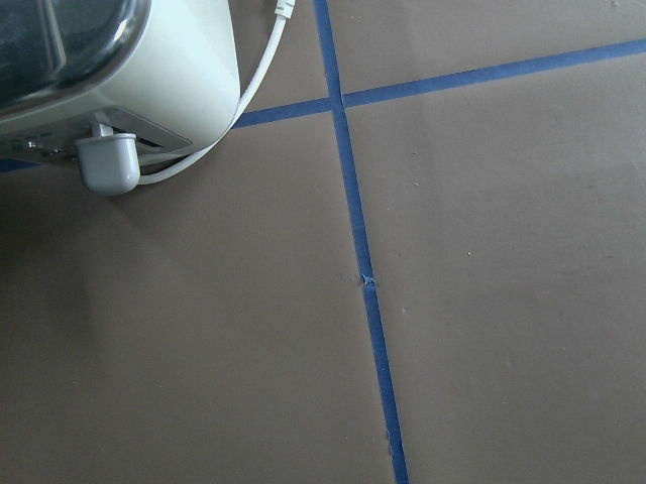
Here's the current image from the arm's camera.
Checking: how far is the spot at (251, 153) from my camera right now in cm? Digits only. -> 34.5
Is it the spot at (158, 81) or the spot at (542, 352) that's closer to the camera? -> spot at (158, 81)
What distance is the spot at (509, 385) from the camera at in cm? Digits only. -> 34.4
